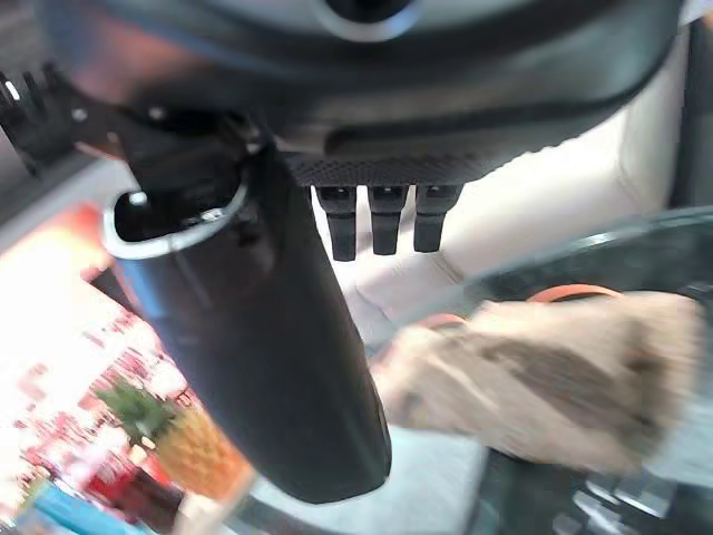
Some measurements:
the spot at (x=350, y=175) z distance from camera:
7.5 centimetres
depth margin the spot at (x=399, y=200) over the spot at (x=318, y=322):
6.7 centimetres
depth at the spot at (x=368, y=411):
8.4 centimetres
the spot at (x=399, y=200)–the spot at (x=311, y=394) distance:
8.8 centimetres
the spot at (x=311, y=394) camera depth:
7.1 centimetres
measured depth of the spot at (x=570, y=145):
46.5 centimetres
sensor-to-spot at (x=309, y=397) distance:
7.1 centimetres
